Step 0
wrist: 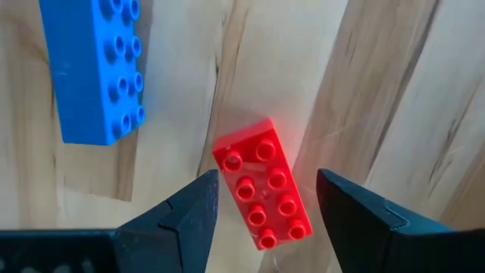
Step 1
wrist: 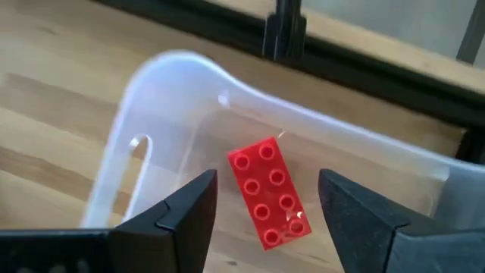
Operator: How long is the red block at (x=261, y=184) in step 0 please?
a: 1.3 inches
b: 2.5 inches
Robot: b
